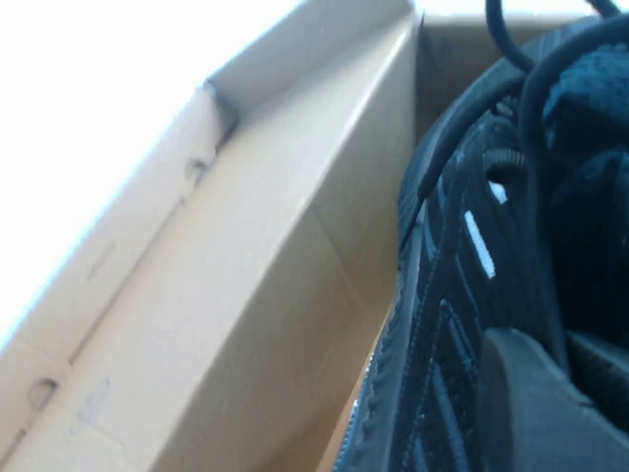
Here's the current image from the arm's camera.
Give the 3D distance separating the point at (149, 342) and the point at (21, 345). [centimetres] Round it. 13 centimeters
The point at (149, 342) and the point at (21, 345): which of them is farther from the lens? the point at (21, 345)
Order the point at (31, 260) and the point at (304, 427) by distance to the camera: which is closest? the point at (304, 427)
